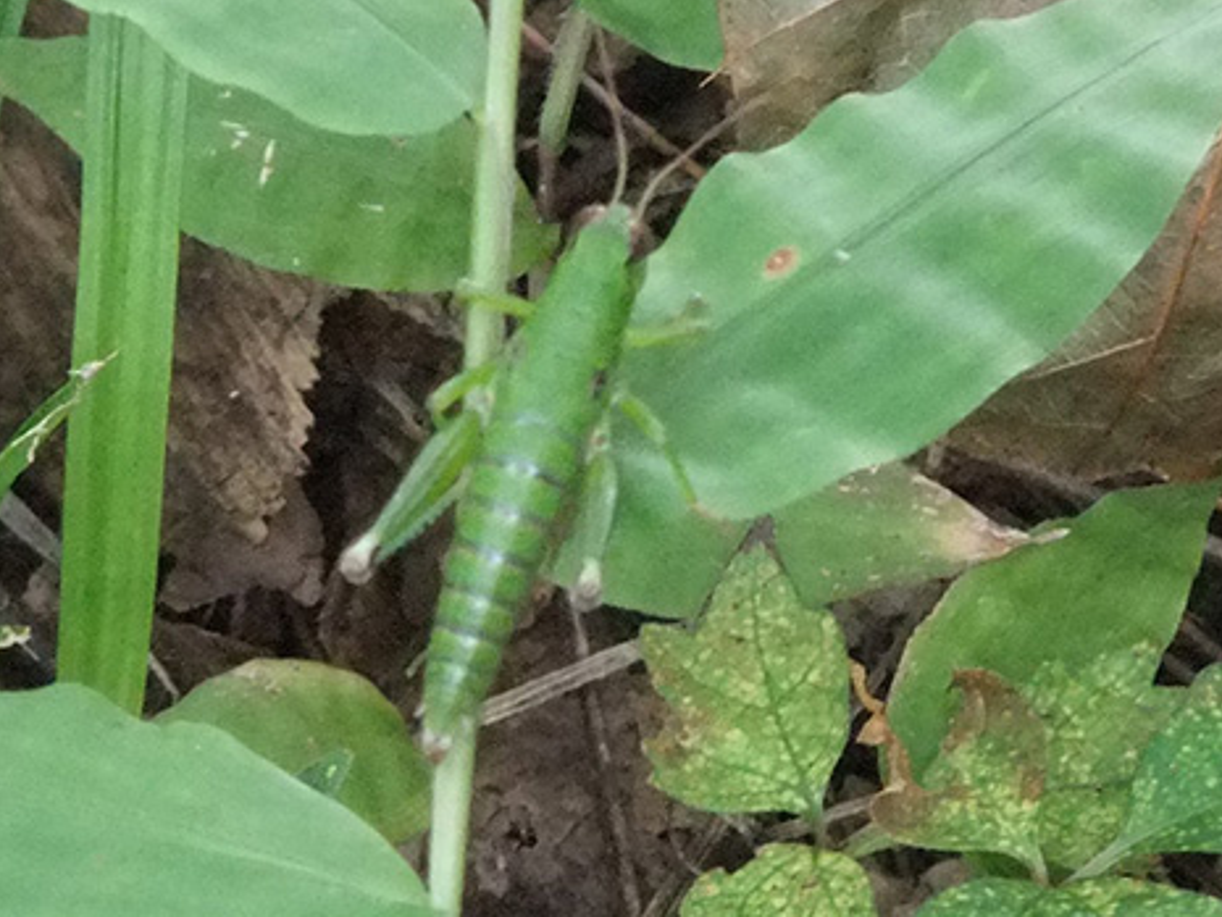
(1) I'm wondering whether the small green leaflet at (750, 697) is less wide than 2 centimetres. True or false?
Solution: true
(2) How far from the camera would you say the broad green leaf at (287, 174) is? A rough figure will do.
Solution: 13 centimetres
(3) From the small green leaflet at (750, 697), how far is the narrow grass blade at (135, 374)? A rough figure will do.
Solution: 4 centimetres
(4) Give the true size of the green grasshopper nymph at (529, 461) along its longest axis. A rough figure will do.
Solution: 4 centimetres
